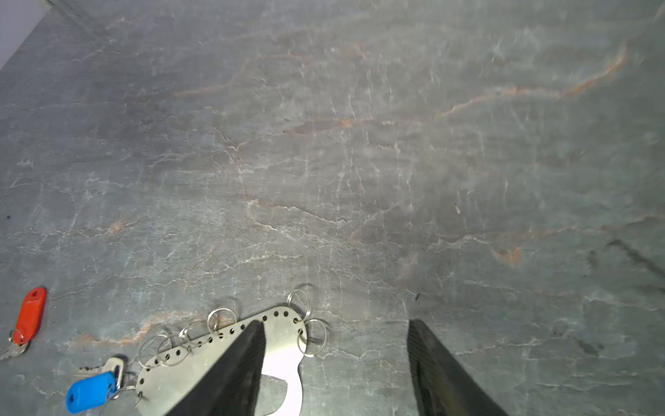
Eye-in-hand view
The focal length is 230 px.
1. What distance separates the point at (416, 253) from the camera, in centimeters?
roughly 19.1 cm
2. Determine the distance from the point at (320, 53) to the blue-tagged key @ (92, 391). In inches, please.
roughly 14.9 in
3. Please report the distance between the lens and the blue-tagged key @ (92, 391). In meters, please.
roughly 0.197 m
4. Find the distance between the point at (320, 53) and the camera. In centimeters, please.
roughly 28.3 cm
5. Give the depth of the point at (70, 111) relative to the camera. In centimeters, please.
roughly 33.3 cm
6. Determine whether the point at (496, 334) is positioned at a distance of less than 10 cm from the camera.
nope
